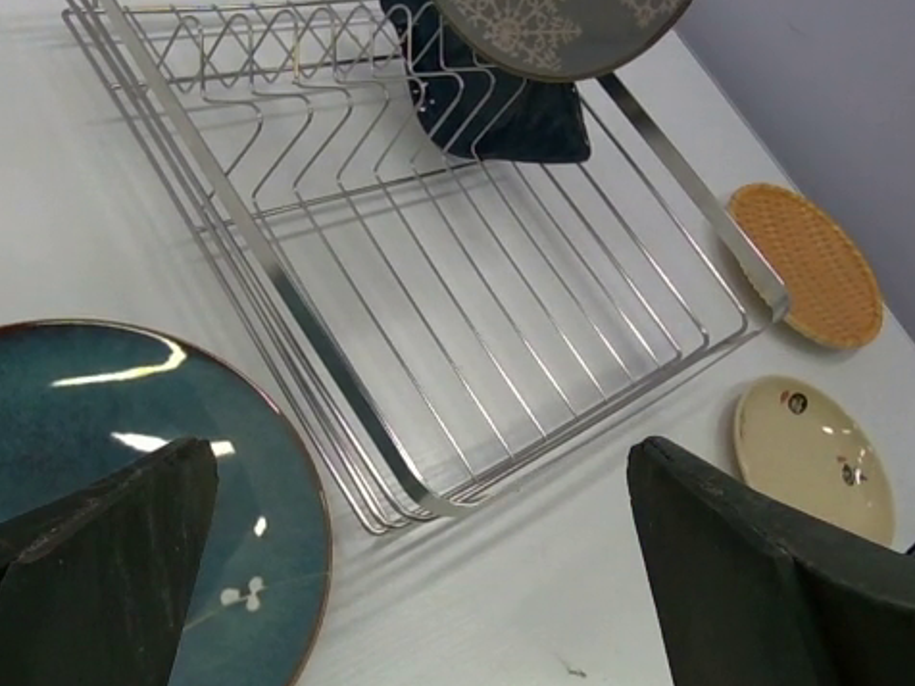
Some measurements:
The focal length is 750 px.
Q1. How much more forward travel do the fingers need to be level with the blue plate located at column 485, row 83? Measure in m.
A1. 0.390 metres

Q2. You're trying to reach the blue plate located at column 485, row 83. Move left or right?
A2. Right

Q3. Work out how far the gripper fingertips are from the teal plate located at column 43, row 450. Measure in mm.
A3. 260 millimetres

